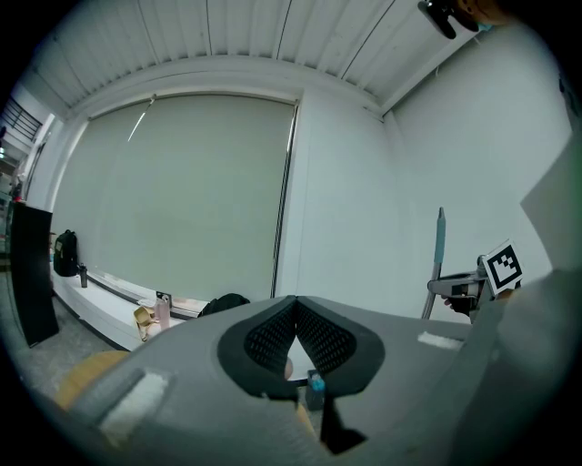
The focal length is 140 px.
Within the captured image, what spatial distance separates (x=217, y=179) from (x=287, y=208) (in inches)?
23.02

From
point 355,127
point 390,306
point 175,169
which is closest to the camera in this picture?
point 175,169

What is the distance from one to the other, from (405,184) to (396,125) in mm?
704

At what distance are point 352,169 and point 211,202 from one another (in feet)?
3.56

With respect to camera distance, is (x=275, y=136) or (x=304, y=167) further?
(x=275, y=136)

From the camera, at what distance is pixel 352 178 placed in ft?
3.14

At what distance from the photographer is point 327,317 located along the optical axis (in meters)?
0.08

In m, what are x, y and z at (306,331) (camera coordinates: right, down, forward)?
(0.010, 0.077, 0.090)

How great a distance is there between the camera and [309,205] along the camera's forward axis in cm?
85.2

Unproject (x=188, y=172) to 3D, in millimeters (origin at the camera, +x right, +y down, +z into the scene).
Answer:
(-807, -449, 853)

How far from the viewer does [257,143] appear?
1.01 metres

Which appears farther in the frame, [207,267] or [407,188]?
[407,188]

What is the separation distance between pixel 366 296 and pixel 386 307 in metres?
0.27

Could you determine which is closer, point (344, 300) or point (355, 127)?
point (344, 300)

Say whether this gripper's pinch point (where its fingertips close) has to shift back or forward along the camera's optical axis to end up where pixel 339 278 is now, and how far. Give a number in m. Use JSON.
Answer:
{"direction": "forward", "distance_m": 0.742}

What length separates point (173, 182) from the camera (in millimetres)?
816

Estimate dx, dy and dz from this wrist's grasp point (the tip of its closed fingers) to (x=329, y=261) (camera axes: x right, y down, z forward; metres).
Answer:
(0.218, 0.142, 0.737)

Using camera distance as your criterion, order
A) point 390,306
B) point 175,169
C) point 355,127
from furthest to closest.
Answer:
point 355,127 → point 390,306 → point 175,169

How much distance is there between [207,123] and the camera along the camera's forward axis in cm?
90.7

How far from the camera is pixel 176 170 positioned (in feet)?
2.71

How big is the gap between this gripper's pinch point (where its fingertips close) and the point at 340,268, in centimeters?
83.0

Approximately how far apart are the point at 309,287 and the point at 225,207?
0.79 m

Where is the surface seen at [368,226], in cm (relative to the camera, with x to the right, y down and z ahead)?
(55.5, -3.6, 94.9)

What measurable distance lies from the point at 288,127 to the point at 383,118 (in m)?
1.15

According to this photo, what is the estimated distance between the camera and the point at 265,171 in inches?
40.11

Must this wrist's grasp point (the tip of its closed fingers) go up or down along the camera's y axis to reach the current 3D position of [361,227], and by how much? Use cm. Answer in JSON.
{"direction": "up", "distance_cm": 7.5}

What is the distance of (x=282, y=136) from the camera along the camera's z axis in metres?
1.07
